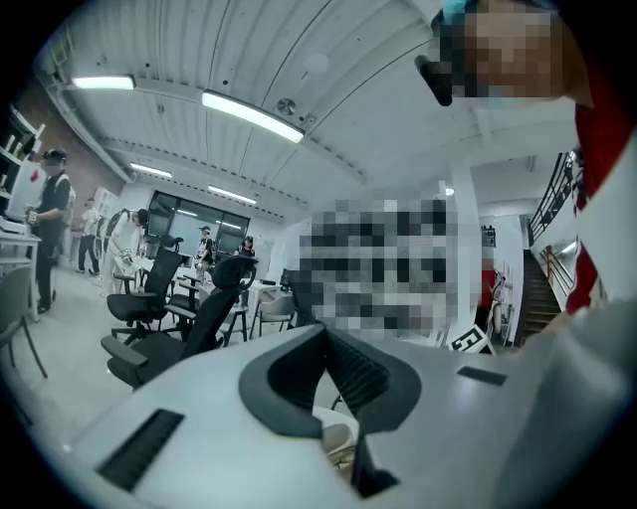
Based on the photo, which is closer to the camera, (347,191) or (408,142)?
(408,142)

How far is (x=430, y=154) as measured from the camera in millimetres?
1568

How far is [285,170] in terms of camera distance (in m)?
2.673

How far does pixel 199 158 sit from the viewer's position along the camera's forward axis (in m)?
2.334

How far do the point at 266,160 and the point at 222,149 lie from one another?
85.9 centimetres

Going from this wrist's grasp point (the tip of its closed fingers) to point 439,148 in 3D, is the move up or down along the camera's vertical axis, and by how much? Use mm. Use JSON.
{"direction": "up", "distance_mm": 1428}

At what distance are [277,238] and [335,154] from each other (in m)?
3.411

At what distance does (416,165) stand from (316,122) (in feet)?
5.141

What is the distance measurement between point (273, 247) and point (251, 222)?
107.9cm

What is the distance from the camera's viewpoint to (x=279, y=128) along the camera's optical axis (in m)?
1.330

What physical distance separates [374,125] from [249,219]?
4.274 m

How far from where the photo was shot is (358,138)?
1691 millimetres

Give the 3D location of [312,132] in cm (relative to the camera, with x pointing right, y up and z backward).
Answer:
(-12.1, 163.4, -171.8)

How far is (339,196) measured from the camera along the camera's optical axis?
3313 millimetres

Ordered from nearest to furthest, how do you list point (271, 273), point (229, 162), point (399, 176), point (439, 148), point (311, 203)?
point (439, 148)
point (399, 176)
point (229, 162)
point (311, 203)
point (271, 273)

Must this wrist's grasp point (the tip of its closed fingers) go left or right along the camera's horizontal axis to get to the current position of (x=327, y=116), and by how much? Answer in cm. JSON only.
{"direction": "right", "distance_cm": 7.6}

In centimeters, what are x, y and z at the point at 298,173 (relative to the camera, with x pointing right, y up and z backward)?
(-44.7, 155.5, -272.1)

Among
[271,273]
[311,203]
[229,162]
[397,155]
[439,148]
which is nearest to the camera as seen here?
[439,148]

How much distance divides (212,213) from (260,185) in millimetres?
2089

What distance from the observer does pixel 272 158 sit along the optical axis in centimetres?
235.1

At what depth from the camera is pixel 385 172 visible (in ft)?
7.301

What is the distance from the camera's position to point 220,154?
7.396 ft

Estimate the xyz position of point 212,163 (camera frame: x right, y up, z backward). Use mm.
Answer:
(-2320, 1914, -2520)

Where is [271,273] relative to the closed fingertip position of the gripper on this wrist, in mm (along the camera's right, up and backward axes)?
(-1645, -649, -4665)

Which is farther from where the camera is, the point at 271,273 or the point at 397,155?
the point at 271,273

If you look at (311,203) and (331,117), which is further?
(311,203)

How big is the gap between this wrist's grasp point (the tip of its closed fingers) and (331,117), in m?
2.154
